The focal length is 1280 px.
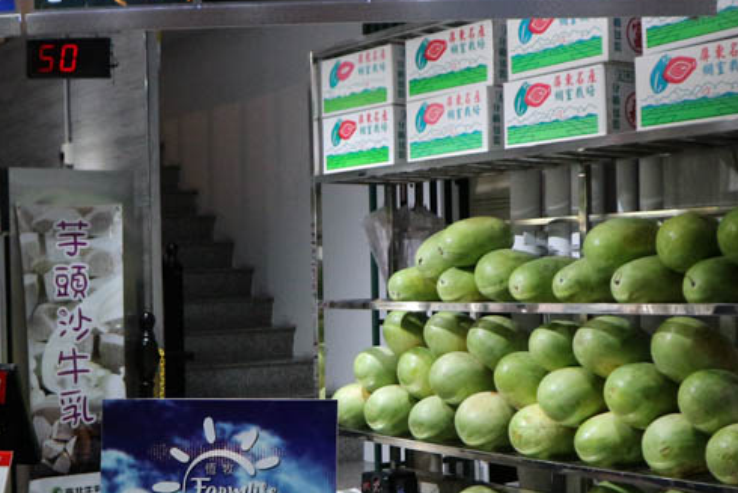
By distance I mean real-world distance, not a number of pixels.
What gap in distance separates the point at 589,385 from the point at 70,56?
12.1ft

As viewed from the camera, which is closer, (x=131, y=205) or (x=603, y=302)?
(x=603, y=302)

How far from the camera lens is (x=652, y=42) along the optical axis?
4567 millimetres

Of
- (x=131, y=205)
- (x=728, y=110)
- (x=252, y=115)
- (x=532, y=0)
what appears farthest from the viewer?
(x=252, y=115)

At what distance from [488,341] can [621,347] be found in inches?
26.8

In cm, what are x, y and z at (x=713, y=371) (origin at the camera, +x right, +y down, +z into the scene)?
(116, 43, 447)

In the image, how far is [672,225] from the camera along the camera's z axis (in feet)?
15.1

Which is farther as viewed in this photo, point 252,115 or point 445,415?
point 252,115

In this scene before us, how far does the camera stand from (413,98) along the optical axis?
5.50 metres

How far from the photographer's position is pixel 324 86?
5.94 meters

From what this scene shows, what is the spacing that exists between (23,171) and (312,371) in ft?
9.01

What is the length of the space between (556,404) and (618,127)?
1.03 meters

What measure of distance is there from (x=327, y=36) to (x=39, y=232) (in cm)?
233

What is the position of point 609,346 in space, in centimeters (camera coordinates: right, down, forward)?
(87, 37, 478)

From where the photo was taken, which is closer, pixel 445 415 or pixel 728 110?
pixel 728 110

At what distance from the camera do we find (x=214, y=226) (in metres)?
9.95

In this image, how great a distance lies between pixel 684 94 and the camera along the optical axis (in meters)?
4.45

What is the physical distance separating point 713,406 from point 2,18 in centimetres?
261

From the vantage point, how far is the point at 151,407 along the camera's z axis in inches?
95.3

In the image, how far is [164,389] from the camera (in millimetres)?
8083

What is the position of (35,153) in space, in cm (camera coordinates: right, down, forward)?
(-246, -69, 930)

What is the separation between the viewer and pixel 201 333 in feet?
29.1

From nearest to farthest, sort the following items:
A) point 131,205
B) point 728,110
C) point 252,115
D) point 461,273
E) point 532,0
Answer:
point 532,0, point 728,110, point 461,273, point 131,205, point 252,115
